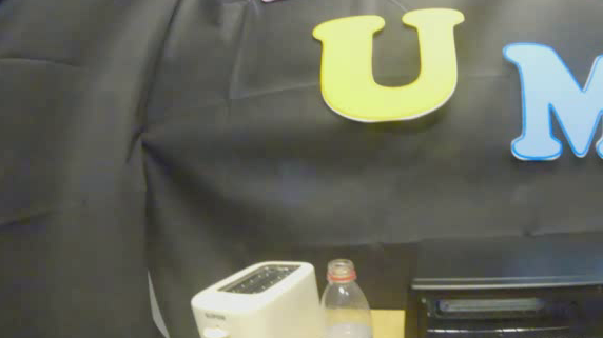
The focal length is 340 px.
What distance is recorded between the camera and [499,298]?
0.982 feet

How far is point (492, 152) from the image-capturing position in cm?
64.9

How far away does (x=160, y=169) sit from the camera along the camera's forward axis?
0.90 metres

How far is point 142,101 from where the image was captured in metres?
0.90

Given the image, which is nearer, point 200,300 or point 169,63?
point 200,300

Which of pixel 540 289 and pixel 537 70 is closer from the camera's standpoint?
pixel 540 289

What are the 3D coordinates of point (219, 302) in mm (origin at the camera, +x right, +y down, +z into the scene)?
(-129, 207, 445)

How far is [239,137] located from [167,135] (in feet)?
0.78

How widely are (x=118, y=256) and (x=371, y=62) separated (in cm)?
80.0

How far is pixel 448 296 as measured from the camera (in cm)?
32.7

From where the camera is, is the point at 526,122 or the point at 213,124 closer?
the point at 526,122

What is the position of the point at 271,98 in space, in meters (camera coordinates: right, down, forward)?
(-0.081, -0.198, 0.823)

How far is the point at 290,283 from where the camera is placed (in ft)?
1.73

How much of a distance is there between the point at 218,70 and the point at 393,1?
495 mm

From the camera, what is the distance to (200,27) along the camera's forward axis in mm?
941

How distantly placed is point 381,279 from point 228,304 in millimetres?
409

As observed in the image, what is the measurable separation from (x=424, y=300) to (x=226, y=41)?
0.91m

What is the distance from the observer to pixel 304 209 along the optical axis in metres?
0.78

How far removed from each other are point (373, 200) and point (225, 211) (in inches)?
14.73

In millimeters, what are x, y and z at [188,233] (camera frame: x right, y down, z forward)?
(-315, 178, 873)

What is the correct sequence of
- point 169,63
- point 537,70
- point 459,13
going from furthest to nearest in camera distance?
point 169,63
point 459,13
point 537,70

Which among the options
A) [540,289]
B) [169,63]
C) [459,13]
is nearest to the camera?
[540,289]

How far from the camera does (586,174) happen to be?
1.822ft
